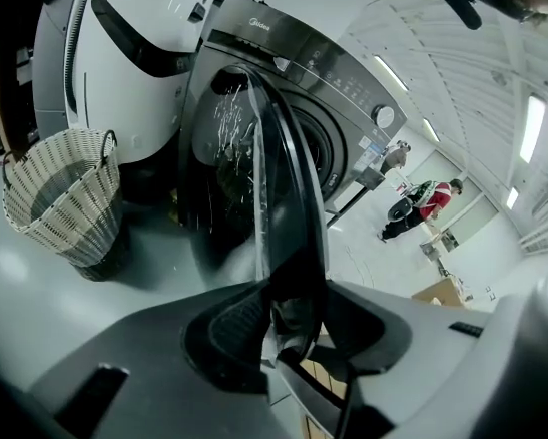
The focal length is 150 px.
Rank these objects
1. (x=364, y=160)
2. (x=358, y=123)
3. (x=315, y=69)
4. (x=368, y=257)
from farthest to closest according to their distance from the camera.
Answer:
1. (x=368, y=257)
2. (x=364, y=160)
3. (x=358, y=123)
4. (x=315, y=69)

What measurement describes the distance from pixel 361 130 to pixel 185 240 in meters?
0.833

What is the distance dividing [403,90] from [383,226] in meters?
3.601

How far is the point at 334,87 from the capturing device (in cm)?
26.3

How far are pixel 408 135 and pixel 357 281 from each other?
588.4 centimetres

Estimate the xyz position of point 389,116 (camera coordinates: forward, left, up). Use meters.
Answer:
(0.294, -0.318, 0.290)

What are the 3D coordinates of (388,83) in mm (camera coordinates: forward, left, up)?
(2342, -2876, 3550)

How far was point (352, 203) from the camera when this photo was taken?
1.265 meters

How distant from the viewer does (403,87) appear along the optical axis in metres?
2.014

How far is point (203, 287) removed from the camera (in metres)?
0.617

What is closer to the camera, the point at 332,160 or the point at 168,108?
the point at 332,160

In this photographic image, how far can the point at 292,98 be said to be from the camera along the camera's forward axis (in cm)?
29.6

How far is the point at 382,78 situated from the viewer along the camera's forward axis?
7.593 feet

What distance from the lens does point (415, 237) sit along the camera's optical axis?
287.6 centimetres

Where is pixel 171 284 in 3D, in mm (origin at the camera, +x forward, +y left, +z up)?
(566, 433, -274)

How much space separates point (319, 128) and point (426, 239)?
4.536 meters

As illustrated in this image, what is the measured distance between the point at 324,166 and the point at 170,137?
77.2 cm

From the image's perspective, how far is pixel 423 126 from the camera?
2.922 m

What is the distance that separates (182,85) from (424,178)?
6543mm

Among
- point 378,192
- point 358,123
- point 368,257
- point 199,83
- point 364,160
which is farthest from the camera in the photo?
point 378,192

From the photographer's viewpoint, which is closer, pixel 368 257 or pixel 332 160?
pixel 332 160

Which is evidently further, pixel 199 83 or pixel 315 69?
pixel 199 83

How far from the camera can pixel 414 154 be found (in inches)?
150.37
